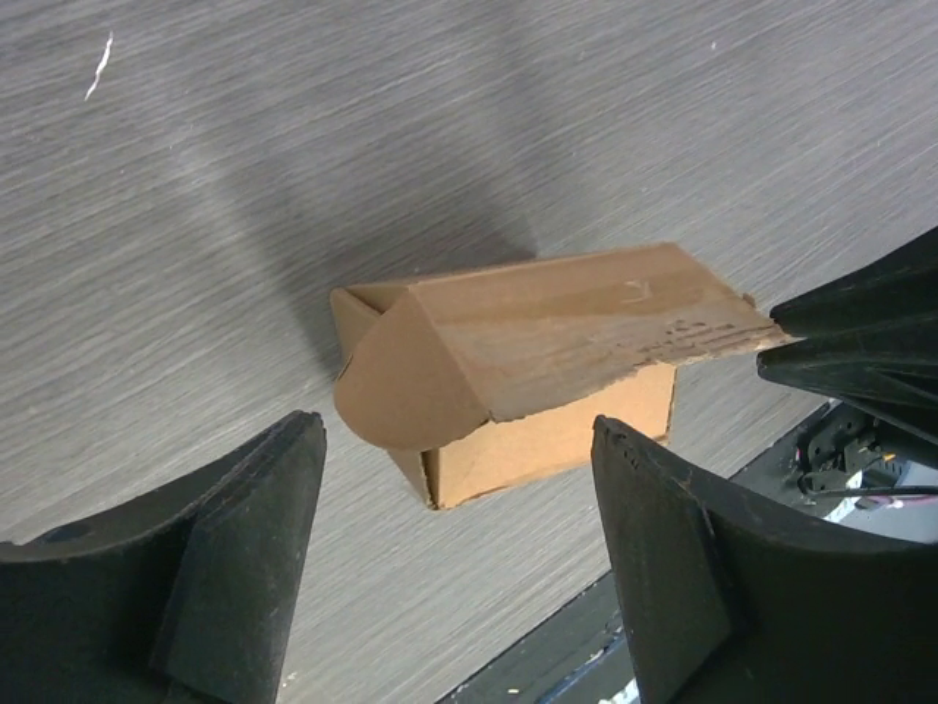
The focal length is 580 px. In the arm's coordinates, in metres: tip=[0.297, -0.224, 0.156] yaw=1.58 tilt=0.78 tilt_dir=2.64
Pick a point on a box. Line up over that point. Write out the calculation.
Box: at (479, 373)
Going straight down, the gripper lands at: (453, 422)
Gap right in the image ~ 0.006 m
Gap up in the image ~ 0.013 m
Image right, in the arm's axes = (cos(yaw), sin(yaw)) = (cos(1.58), sin(1.58)) = (-0.009, 1.000)
Image up, in the arm's axes = (-sin(yaw), cos(yaw)) = (-1.000, -0.009)
Move = gap right * image right + gap up * image up = 0.006 * (-0.009, 1.000) + 0.013 * (-1.000, -0.009) = (-0.013, 0.006) m
Goal = tip + move = (0.297, -0.224) + (-0.013, 0.006) = (0.284, -0.218) m
Distance to move = sqrt((-0.013)**2 + 0.006**2) = 0.014 m
Lined up to begin with (within 0.02 m)? 0.014 < 0.02, so yes
